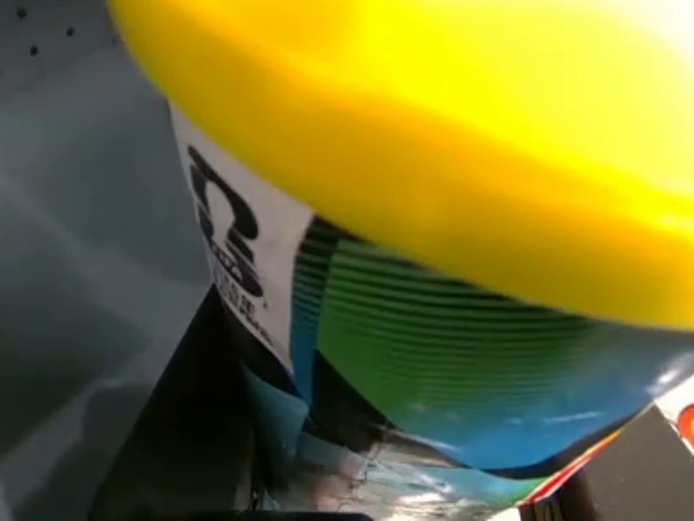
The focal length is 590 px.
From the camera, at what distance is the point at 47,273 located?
259 millimetres

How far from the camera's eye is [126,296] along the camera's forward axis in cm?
26.1

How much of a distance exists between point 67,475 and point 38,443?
17mm

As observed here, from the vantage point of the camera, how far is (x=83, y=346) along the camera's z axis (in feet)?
0.804

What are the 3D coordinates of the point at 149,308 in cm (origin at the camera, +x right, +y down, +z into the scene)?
(-8.9, 2.2, 26.0)

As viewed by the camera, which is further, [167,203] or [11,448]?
[167,203]

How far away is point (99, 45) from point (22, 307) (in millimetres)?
170

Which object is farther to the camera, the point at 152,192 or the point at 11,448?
the point at 152,192

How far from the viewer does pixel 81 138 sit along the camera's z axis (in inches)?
11.96

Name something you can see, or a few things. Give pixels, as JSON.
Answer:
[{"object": "can", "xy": [458, 350]}, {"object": "lid", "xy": [480, 99]}]

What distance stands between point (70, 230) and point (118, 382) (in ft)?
0.269

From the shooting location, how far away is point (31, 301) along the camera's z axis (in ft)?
0.818

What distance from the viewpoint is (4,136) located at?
0.955ft

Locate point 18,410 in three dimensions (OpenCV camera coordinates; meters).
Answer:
(-0.130, 0.059, 0.226)

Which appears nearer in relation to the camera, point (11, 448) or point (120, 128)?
point (11, 448)

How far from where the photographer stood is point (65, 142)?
30.0 centimetres

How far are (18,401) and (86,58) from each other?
20.1 centimetres

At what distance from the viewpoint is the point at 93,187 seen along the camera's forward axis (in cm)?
29.0
